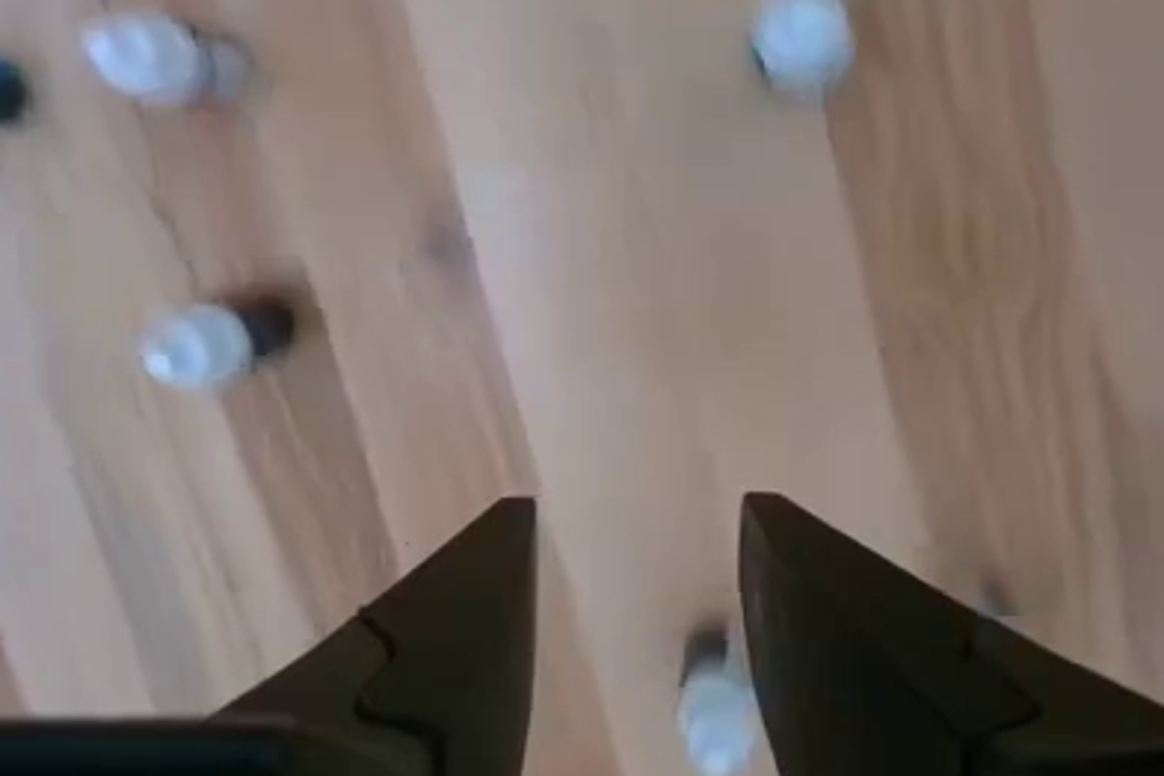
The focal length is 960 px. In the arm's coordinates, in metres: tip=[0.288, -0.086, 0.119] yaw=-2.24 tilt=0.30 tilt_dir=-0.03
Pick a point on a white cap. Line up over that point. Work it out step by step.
White cap: at (804, 37)
Going straight down, the gripper lands at: (696, 400)
Gap right in the image ≈ 0.020 m
Gap up in the image ≈ 0.075 m
Image right, in the arm's axes = (cos(yaw), sin(yaw)) = (cos(-2.24), sin(-2.24)) = (-0.620, -0.784)
Image up, in the arm's axes = (-sin(yaw), cos(yaw)) = (0.784, -0.620)
Move = gap right × image right + gap up × image up = 0.020 × (-0.620, -0.784) + 0.075 × (0.784, -0.620) = (0.046, -0.062) m
New position = tip + move = (0.288, -0.086) + (0.046, -0.062) = (0.334, -0.148) m
Distance to move = √(0.046² + (-0.062)²) = 0.077 m
Already lined up (within 0.02 m)? 0.077 ≥ 0.02, so no
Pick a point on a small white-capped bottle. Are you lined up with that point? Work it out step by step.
Small white-capped bottle: at (167, 66)
Going straight down, the gripper lands at: (696, 400)
Gap right in the image ≈ -0.111 m
Gap up in the image ≈ 0.074 m
Image right, in the arm's axes = (cos(yaw), sin(yaw)) = (cos(-2.24), sin(-2.24)) = (-0.620, -0.784)
Image up, in the arm's axes = (-sin(yaw), cos(yaw)) = (0.784, -0.620)
Move = gap right × image right + gap up × image up = -0.111 × (-0.620, -0.784) + 0.074 × (0.784, -0.620) = (0.127, 0.041) m
New position = tip + move = (0.288, -0.086) + (0.127, 0.041) = (0.415, -0.045) m
Distance to move = √(0.127² + 0.041²) = 0.133 m
Lined up (within 0.02 m)? 0.133 ≥ 0.02, so no
